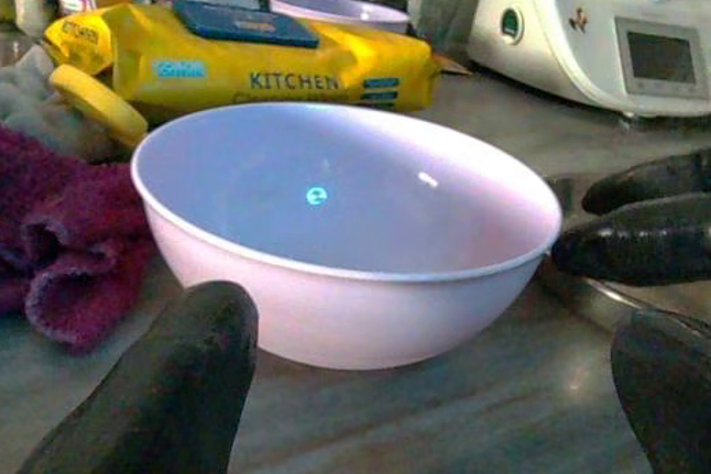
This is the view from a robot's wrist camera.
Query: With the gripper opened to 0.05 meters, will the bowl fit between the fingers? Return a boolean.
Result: false
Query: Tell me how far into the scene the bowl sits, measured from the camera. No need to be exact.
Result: 0.24 meters
